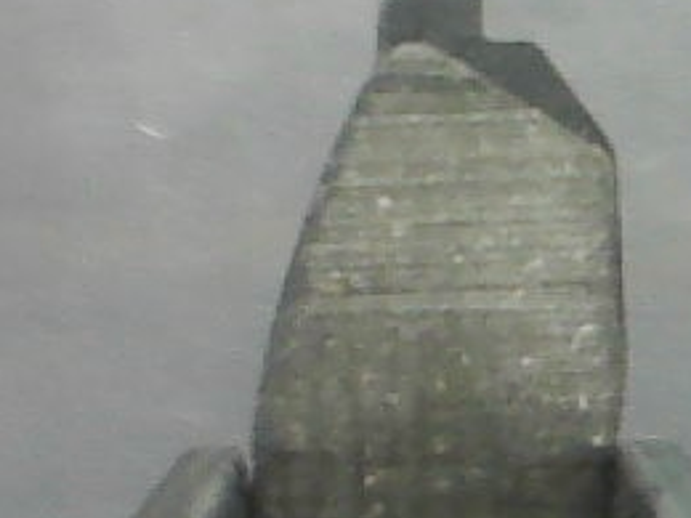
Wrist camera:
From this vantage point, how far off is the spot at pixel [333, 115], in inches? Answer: Its depth is about 20.5 inches.
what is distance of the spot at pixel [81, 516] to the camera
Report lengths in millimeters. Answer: Maybe 388 millimeters.
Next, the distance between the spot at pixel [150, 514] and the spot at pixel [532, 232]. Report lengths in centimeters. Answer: ~4.6 centimeters
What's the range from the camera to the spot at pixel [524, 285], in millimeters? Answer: Roughly 128 millimeters.
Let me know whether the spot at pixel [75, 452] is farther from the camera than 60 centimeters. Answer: no
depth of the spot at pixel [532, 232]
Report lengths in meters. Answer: Somewhere near 0.131 meters.
